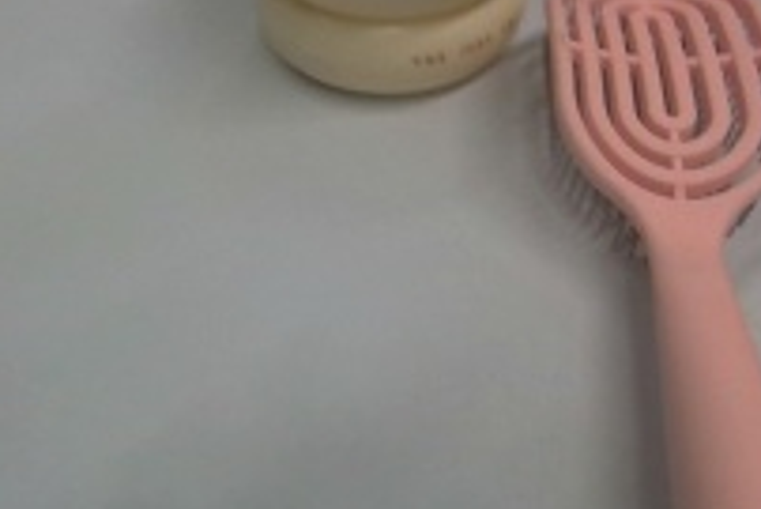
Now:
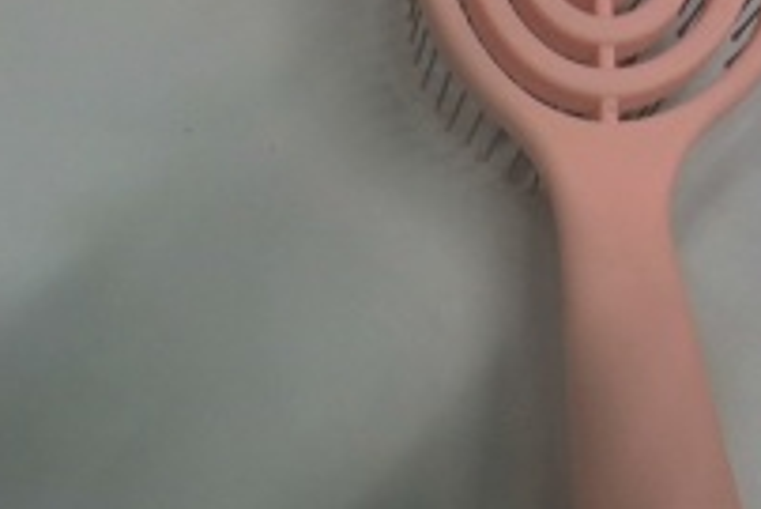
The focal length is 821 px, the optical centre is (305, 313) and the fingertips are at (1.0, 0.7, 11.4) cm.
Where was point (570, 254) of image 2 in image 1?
[657, 281]
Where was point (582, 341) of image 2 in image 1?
[665, 339]
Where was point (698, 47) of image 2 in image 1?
[736, 160]
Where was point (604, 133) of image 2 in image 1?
[677, 206]
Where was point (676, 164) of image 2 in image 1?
[726, 224]
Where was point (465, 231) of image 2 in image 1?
[584, 277]
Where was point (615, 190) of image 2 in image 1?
[686, 238]
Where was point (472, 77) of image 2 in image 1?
[590, 168]
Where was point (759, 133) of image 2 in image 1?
out of view
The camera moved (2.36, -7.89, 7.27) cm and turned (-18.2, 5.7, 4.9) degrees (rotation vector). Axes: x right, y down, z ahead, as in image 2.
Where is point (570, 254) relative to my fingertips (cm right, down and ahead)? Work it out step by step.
In image 1: (657, 281)
Lens distortion: small
With the camera's turn undone = (657, 281) rotated by (18.2, -5.7, -4.9) degrees = (569, -15)
Disparity in y = -15 − 254 = -269 px
Pixels from centre = -15 − 313 = -328 px
Depth = (focal length × move down − pixels from centre × move ahead) ÷ disparity = (821 × (-7.89) − (-328) × 7.27) ÷ (-269) = (-6477.69 − (-2384.56)) ÷ (-269) = -4093.13 ÷ (-269) = 15.2 cm
Right of the camera = (x − centre x) × depth ÷ focal length = (570 − 305) × 15.2 ÷ 821 = 4.9 cm
Down from the camera = (y − centre y) × depth ÷ focal length = (254 − 313) × 15.2 ÷ 821 = -1.1 cm
Offset = (right, down, depth) − fingertips = (4.9, -1.1, 15.2) − (1.0, 0.7, 11.4) = (3.9, -1.8, 3.8) cm
Between the fingers? no
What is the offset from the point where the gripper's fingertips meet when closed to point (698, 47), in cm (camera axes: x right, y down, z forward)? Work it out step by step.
In image 1: (736, 160)
Lens distortion: small
With the camera's turn undone = (736, 160) rotated by (18.2, -5.7, -4.9) degrees = (655, -160)
Disparity in y = -160 − 47 = -207 px
Pixels from centre = -160 − 313 = -473 px
Depth = (focal length × move down − pixels from centre × move ahead) ÷ disparity = (821 × (-7.89) − (-473) × 7.27) ÷ (-207) = (-6477.69 − (-3438.71)) ÷ (-207) = -3038.98 ÷ (-207) = 14.7 cm
Right of the camera = (x − centre x) × depth ÷ focal length = (698 − 305) × 14.7 ÷ 821 = 7.0 cm
Down from the camera = (y − centre y) × depth ÷ focal length = (47 − 313) × 14.7 ÷ 821 = -4.8 cm
Offset = (right, down, depth) − fingertips = (7.0, -4.8, 14.7) − (1.0, 0.7, 11.4) = (6.0, -5.5, 3.3) cm
Between the fingers? no
